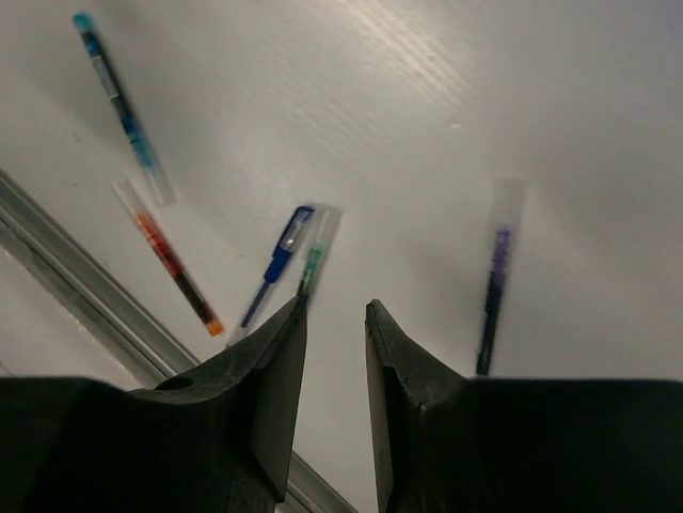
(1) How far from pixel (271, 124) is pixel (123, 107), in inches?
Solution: 4.6 inches
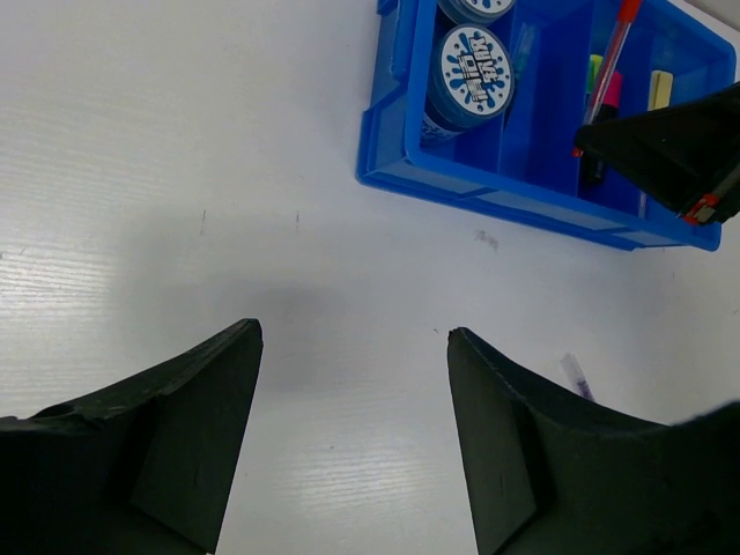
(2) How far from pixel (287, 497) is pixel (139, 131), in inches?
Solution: 10.5 inches
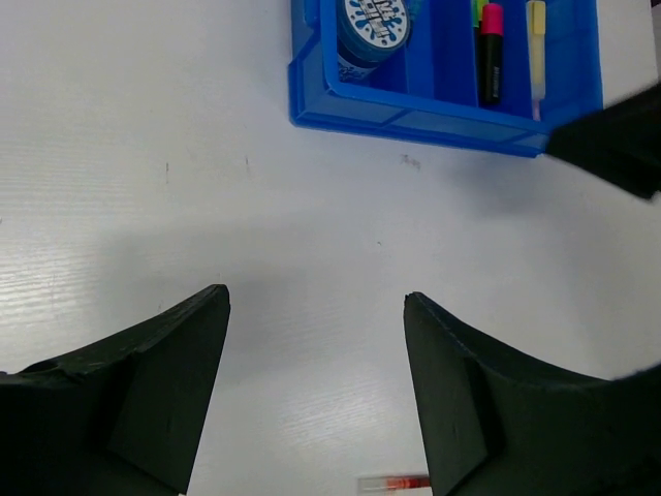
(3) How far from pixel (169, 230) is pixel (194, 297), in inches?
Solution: 7.8 inches
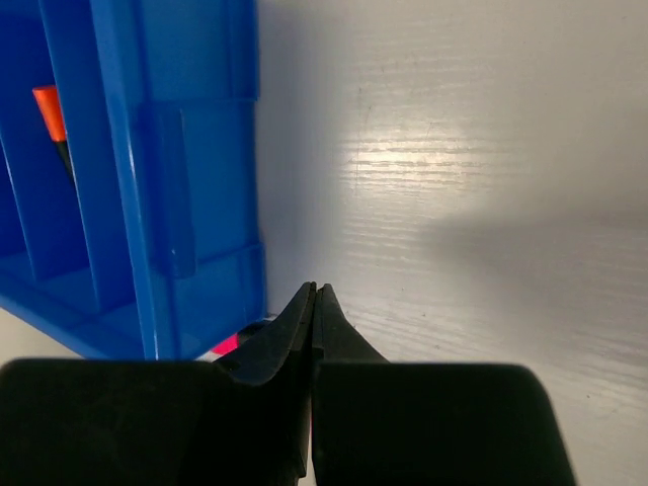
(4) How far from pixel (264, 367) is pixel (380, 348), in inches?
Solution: 5.9 inches
